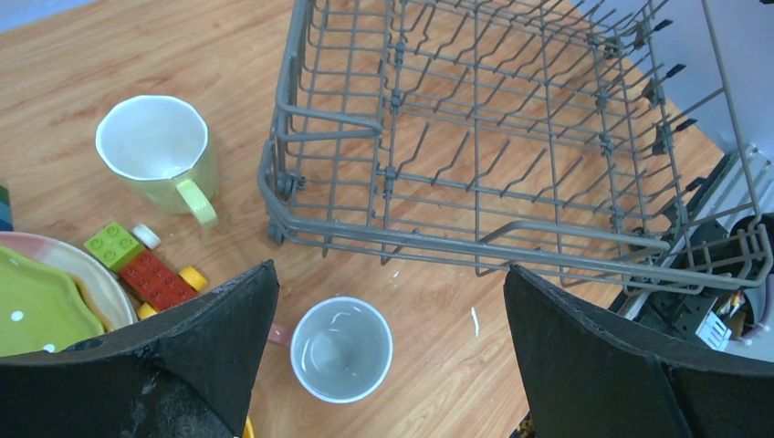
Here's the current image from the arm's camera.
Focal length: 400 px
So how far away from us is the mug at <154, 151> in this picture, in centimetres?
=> Approx. 37.9 cm
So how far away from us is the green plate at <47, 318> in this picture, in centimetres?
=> Approx. 29.8 cm
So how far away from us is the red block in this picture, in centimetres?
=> Approx. 36.4 cm
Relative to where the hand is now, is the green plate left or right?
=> Left
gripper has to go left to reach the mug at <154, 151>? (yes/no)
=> Yes
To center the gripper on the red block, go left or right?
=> Left
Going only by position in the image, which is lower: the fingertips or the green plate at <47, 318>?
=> The green plate at <47, 318>
